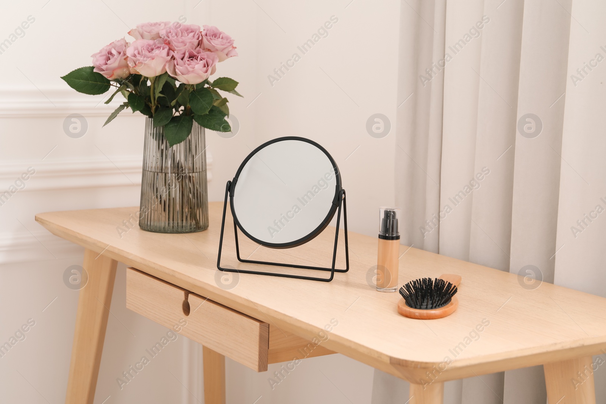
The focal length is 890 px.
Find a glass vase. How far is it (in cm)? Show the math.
Location: (174, 183)
Edge pixels: (163, 127), (175, 233)
Apparent size = √((175 − 163)² + (233 − 127)²) = 107 px
Physical size ≈ 18.9 cm
Depth = focal length × physical size ÷ apparent size = 890 × 18.9 ÷ 107 = 157.2 cm
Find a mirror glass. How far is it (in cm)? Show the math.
Location: (286, 192)
Edge pixels: (248, 236), (322, 148)
Apparent size = √((322 − 248)² + (236 − 148)²) = 115 px
Physical size ≈ 17.5 cm
Depth = focal length × physical size ÷ apparent size = 890 × 17.5 ÷ 115 = 135.4 cm
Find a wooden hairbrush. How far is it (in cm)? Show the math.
Location: (430, 297)
Edge pixels: (397, 307), (457, 289)
Apparent size = √((457 − 397)² + (307 − 289)²) = 63 px
Physical size ≈ 8.2 cm
Depth = focal length × physical size ÷ apparent size = 890 × 8.2 ÷ 63 = 115.8 cm
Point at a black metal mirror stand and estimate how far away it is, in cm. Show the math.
Location: (288, 264)
Edge pixels: (219, 249), (347, 244)
Apparent size = √((347 − 219)² + (249 − 244)²) = 128 px
Physical size ≈ 18.8 cm
Depth = focal length × physical size ÷ apparent size = 890 × 18.8 ÷ 128 = 130.7 cm
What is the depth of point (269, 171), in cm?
137.7
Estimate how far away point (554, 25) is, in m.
1.303
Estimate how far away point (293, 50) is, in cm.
195.8
